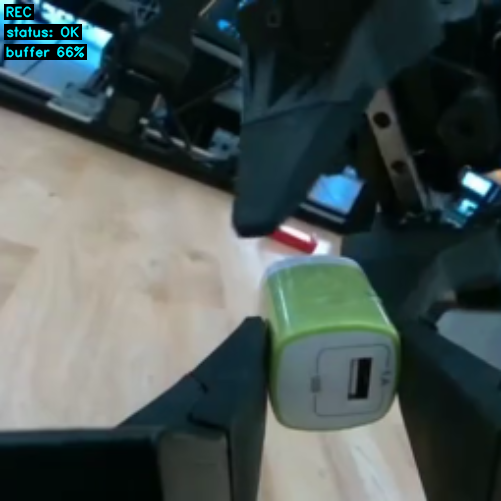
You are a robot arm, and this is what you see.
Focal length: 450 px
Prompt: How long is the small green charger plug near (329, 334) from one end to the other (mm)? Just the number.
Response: 41

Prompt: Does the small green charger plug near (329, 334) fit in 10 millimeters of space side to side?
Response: no

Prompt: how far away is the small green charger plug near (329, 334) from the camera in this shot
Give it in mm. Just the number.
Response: 89

